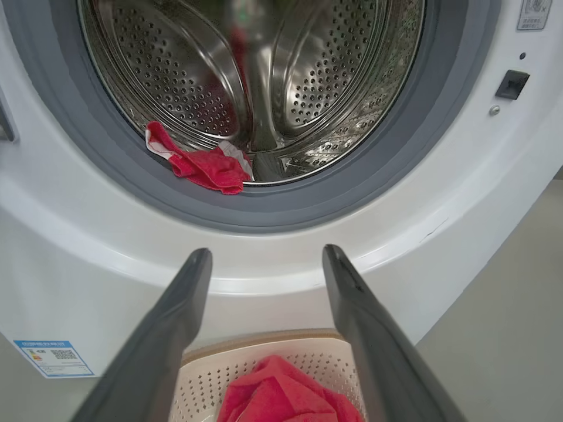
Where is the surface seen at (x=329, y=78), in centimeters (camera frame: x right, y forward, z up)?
(8.5, 50.3, 23.5)

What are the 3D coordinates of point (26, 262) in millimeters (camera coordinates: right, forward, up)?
(-206, 222, -42)

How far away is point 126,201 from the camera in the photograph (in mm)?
224

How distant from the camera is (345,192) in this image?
0.278m

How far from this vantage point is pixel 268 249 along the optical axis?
0.947 feet

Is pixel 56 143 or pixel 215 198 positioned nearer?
pixel 56 143

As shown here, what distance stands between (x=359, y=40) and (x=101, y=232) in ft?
1.560

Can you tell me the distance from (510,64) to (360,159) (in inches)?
5.32

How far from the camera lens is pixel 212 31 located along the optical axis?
428 mm

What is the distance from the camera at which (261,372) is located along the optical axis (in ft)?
1.079

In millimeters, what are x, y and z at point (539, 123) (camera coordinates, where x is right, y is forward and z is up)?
(214, 232, 73)

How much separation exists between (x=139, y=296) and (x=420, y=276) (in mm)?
306

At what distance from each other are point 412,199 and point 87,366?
424 millimetres

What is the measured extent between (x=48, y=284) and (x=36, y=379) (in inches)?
9.95

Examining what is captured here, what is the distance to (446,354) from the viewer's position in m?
0.507

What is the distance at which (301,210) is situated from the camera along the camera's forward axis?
271 millimetres

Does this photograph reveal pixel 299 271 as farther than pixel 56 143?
Yes

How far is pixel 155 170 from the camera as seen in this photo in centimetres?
23.2

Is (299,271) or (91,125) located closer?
(91,125)

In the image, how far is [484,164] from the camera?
260mm

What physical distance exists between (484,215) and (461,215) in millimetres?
26
